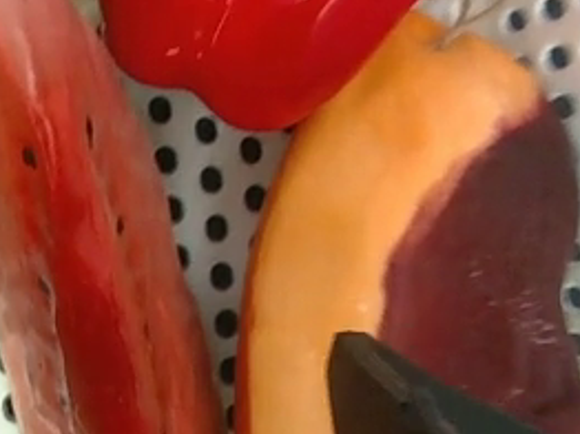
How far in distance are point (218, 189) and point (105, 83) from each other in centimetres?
6.5

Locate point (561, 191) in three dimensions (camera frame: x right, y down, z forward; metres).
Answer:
(0.058, -0.005, 0.198)

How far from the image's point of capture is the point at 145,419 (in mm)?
140

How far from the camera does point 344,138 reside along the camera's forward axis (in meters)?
0.19

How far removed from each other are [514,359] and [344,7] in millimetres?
83

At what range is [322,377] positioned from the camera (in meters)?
0.18

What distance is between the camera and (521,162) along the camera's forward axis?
0.20m

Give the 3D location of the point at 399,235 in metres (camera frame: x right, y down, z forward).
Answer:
(0.022, 0.004, 0.188)

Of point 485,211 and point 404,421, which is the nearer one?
point 404,421

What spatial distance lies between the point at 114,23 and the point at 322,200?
57mm

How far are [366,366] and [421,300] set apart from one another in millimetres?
62

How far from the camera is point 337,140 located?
0.19m

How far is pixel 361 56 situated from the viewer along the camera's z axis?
167mm

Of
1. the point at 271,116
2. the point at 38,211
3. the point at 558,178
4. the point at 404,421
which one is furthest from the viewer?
the point at 558,178

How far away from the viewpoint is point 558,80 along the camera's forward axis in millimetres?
201

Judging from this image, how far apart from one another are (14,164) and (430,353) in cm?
9.6

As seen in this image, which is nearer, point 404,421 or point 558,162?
point 404,421

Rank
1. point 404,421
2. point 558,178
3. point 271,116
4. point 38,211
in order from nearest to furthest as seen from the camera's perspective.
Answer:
point 404,421 < point 38,211 < point 271,116 < point 558,178

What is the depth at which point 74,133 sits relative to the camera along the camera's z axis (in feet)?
0.43

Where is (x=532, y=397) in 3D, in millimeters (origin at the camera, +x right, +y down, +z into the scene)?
(49, 37, 187)

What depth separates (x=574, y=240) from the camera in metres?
0.20

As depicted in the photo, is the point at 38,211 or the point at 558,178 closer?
the point at 38,211
